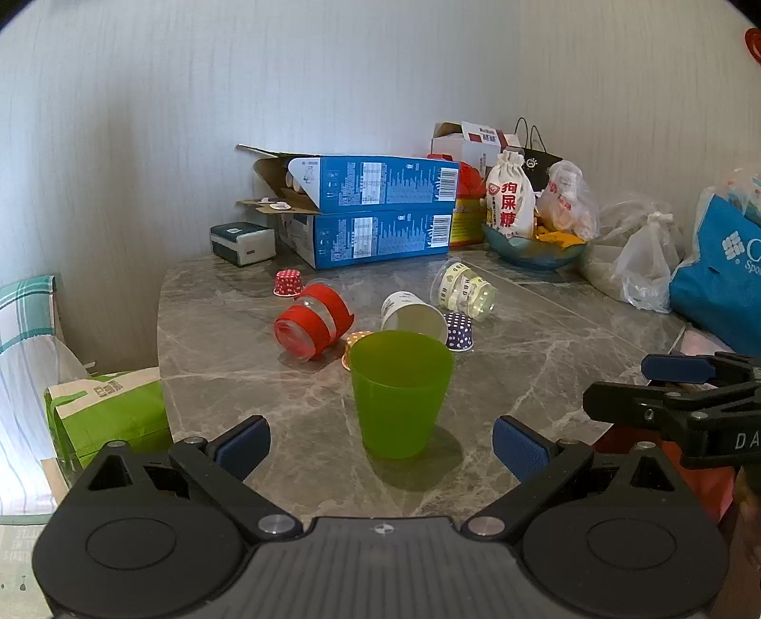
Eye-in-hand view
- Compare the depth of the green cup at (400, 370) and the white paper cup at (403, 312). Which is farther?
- the white paper cup
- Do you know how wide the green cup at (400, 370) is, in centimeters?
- 6.2 cm
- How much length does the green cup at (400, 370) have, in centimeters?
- 9.9 cm
